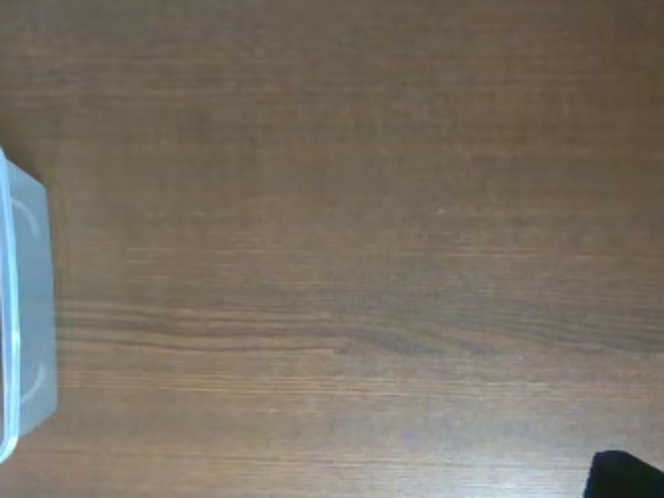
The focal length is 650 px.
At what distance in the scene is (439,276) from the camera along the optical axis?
448 mm

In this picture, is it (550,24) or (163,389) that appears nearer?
(163,389)

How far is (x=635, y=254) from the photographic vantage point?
0.460m

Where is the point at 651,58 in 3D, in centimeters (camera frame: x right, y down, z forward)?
(22.1, -13.3, 47.3)

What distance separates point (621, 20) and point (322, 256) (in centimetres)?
26.9

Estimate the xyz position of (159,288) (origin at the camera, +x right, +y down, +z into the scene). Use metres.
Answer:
(-0.119, 0.027, 0.434)

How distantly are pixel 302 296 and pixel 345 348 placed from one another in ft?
0.149

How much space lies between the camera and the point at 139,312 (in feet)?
1.415

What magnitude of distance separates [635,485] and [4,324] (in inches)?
12.72

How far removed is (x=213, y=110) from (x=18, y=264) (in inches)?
6.81

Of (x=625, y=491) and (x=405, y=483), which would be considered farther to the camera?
(x=405, y=483)

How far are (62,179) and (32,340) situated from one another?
124mm

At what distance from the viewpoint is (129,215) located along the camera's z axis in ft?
1.432

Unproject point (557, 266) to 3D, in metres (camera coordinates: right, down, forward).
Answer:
(0.152, 0.012, 0.455)

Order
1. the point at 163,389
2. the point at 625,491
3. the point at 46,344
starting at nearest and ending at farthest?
1. the point at 625,491
2. the point at 46,344
3. the point at 163,389

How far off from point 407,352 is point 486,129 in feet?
0.535

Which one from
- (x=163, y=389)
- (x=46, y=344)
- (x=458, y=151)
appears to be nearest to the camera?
(x=46, y=344)

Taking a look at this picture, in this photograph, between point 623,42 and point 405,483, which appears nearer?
point 405,483

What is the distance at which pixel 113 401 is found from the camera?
42.5 centimetres

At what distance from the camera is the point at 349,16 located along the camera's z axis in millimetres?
460

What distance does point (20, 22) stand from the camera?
1.454ft

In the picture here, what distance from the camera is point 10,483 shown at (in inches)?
16.37

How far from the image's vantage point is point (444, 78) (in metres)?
0.461
